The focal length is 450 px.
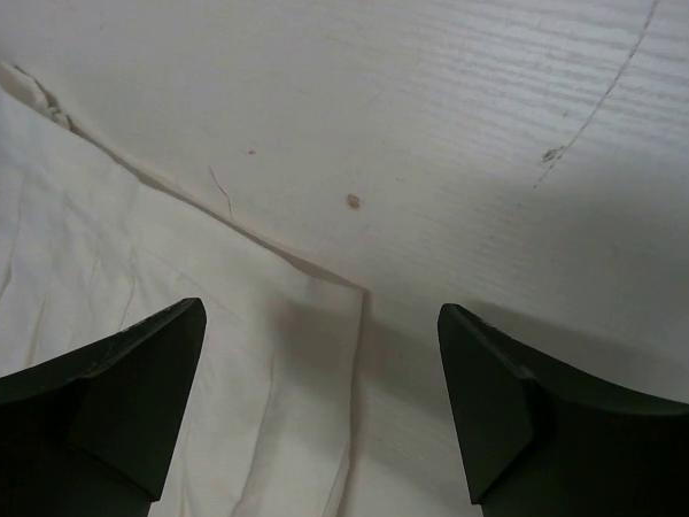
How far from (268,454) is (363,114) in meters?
0.17

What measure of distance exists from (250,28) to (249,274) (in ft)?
0.36

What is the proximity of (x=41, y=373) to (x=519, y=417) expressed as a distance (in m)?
0.09

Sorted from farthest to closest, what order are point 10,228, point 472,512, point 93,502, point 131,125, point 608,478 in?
point 10,228, point 131,125, point 472,512, point 93,502, point 608,478

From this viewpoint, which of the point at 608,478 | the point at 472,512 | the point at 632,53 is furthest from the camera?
the point at 472,512

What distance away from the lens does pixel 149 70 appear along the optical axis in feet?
0.75

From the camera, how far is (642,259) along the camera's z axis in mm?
138

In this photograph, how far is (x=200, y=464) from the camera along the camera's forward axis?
26.1 cm

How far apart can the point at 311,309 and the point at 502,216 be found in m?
0.09

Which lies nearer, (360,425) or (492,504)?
(492,504)

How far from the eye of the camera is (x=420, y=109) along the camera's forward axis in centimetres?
16.4

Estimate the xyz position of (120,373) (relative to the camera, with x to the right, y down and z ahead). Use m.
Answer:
(-0.047, 0.024, 0.093)

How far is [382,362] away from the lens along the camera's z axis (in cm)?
18.8

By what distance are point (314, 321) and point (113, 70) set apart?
0.18 metres

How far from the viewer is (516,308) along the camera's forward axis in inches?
6.21

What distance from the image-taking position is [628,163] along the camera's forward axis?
0.445 feet

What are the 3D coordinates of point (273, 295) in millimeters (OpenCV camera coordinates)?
(-33, 18, 211)

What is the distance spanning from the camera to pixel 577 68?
138 millimetres

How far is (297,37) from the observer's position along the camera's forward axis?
7.25 inches

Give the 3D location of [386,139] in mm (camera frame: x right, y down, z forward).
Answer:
(16, -45, 172)

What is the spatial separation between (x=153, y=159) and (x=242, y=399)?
0.14 metres

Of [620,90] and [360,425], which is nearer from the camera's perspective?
[620,90]

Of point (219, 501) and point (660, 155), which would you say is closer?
point (660, 155)
